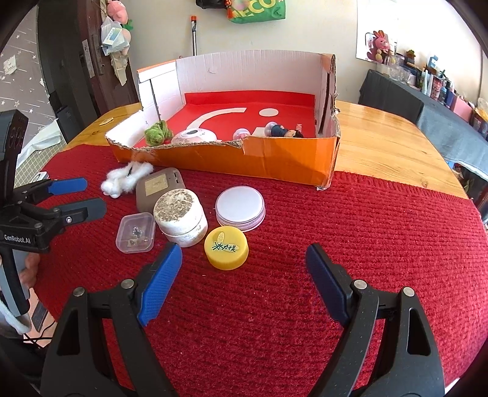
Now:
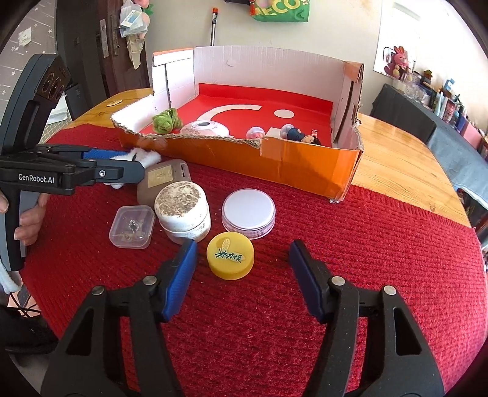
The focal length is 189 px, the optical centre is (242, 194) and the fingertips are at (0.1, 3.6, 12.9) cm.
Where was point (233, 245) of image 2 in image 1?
[227, 237]
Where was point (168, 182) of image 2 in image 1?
[164, 189]
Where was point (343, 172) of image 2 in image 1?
[324, 159]
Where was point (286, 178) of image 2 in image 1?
[273, 172]
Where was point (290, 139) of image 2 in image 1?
[273, 136]
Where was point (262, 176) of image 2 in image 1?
[250, 173]
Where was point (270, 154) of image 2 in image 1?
[253, 152]
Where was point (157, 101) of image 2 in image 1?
[146, 115]
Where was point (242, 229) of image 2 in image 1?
[235, 223]
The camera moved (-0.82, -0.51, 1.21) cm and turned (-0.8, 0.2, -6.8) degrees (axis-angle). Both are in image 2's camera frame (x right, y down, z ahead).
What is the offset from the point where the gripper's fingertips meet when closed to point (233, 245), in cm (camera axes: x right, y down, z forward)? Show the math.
Match in image 1: (227, 237)
Lens distortion: small
Corrected for the turn = (227, 237) rotated by (0.8, -0.2, 6.8) degrees = (222, 232)
Shift in y = 232 - 245 = -13 px
Pixels from centre = 232 - 194 = 38 px
Depth = (focal length · move down - pixels from centre · move ahead) / shift = (189 · (-0.51) - 38 · 1.21) / (-13) = (-96.39 - 45.98) / (-13) = -142.37 / (-13) = 11.0 cm
Right of the camera = (x - centre x) · depth / focal length = (233 - 242) · 11.0 / 189 = -0.5 cm
Down from the camera = (y - centre y) · depth / focal length = (245 - 194) · 11.0 / 189 = 3.0 cm
From the fingertips = (right, down, depth) - fingertips = (-0.5, 3.0, 11.0) - (0.1, 3.6, 12.9) = (-0.6, -0.6, -1.9) cm
Between the fingers? maybe
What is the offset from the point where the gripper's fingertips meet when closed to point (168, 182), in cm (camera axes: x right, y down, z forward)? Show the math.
Match in image 1: (164, 189)
Lens distortion: small
Corrected for the turn = (164, 189) rotated by (0.8, -0.2, 6.8) degrees = (164, 177)
Shift in y = 177 - 182 = -5 px, too small to triangulate
Depth by eye ≈ 14.0 cm
Right of the camera ≈ -5.8 cm
Down from the camera ≈ -1.0 cm
From the fingertips = (right, down, depth) - fingertips = (-5.8, -1.0, 14.0) - (0.1, 3.6, 12.9) = (-5.9, -4.6, 1.1) cm
Between the fingers? no
